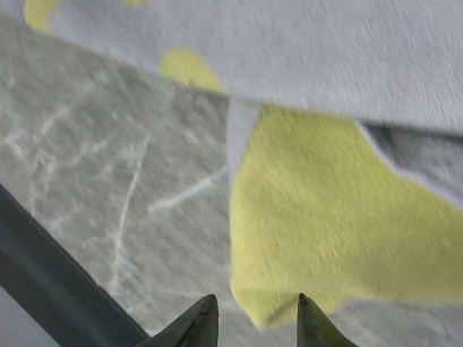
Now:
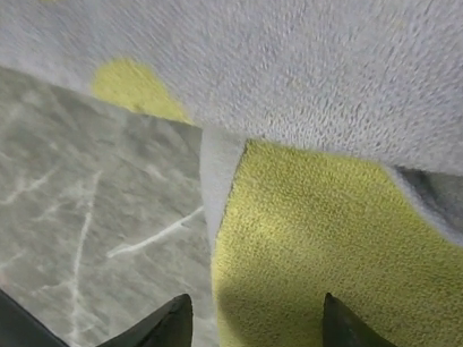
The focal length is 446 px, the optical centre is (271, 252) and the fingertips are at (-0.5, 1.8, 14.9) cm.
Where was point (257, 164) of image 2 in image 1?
[269, 124]
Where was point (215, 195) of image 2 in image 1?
[236, 153]
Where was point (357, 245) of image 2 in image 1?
[341, 190]
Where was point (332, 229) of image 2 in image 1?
[322, 178]
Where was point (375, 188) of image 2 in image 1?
[356, 145]
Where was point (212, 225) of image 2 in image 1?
[232, 179]
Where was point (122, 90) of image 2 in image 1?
[180, 69]
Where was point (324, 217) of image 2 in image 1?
[316, 167]
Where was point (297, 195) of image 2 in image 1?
[297, 149]
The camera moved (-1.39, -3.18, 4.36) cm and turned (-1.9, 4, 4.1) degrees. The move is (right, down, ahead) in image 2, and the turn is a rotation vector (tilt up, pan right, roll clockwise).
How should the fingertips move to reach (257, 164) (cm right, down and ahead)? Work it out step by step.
Match in image 1: (269, 124)
Lens distortion: small
Without the rotation = (269, 124) rotated by (1.9, -4, -4.1) degrees = (228, 109)
Shift in y = 109 - 164 = -55 px
Pixels from centre = 109 - 252 = -143 px
Depth = (focal length * move down - pixels from centre * move ahead) / shift = (446 * (-3.18) - (-143) * 4.36) / (-55) = (-1418.28 - (-623.48)) / (-55) = -794.8 / (-55) = 14.5 cm
Right of the camera = (x - centre x) * depth / focal length = (257 - 271) * 14.5 / 446 = -0.5 cm
Down from the camera = (y - centre y) * depth / focal length = (164 - 252) * 14.5 / 446 = -2.9 cm
From the fingertips = (right, down, depth) - fingertips = (-0.5, -2.9, 14.5) - (-0.5, 1.8, 14.9) = (0.0, -4.7, -0.4) cm
Between the fingers? no
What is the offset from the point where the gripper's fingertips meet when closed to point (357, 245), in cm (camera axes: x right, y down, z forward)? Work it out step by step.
Match in image 1: (341, 190)
Lens distortion: small
Without the rotation = (341, 190) rotated by (1.9, -4, -4.1) degrees = (305, 172)
Shift in y = 172 - 245 = -73 px
Pixels from centre = 172 - 252 = -80 px
Depth = (focal length * move down - pixels from centre * move ahead) / shift = (446 * (-3.18) - (-80) * 4.36) / (-73) = (-1418.28 - (-348.8)) / (-73) = -1069.48 / (-73) = 14.7 cm
Right of the camera = (x - centre x) * depth / focal length = (357 - 271) * 14.7 / 446 = 2.8 cm
Down from the camera = (y - centre y) * depth / focal length = (245 - 252) * 14.7 / 446 = -0.2 cm
From the fingertips = (right, down, depth) - fingertips = (2.8, -0.2, 14.7) - (-0.5, 1.8, 14.9) = (3.3, -2.0, -0.2) cm
Between the fingers? maybe
